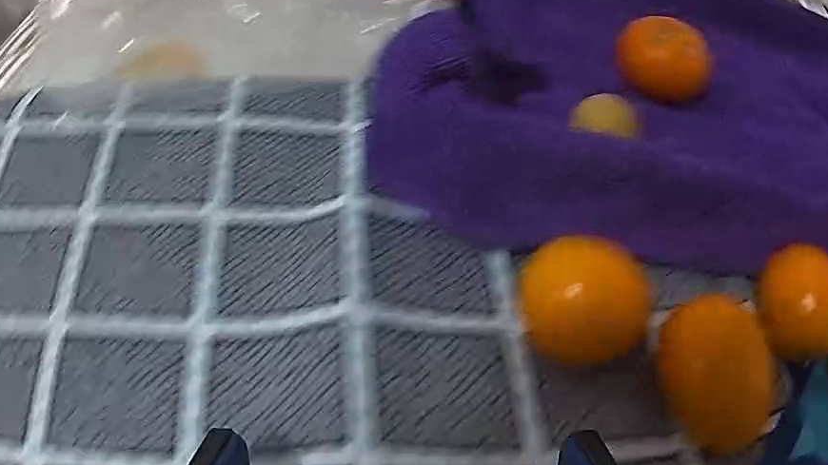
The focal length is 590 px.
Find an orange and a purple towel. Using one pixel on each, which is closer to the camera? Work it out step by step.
Orange: at (586, 296), depth ≈ 13.4 cm
Purple towel: at (787, 150), depth ≈ 21.6 cm
Depths: 13.4 < 21.6
Answer: orange
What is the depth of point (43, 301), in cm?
14.6
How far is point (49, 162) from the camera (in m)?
0.171
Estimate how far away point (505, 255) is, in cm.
17.0
